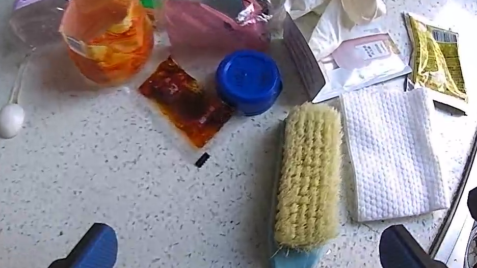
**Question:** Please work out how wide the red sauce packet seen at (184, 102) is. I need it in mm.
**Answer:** Approximately 32 millimetres

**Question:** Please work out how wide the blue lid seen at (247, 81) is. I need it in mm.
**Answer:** Approximately 46 millimetres

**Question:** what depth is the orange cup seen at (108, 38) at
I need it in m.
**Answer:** Approximately 0.177 metres

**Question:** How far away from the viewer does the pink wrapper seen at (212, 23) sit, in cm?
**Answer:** Approximately 20.3 centimetres

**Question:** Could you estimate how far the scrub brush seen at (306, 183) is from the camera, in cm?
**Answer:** Approximately 17.1 centimetres

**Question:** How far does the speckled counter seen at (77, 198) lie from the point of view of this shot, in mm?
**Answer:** Approximately 186 millimetres

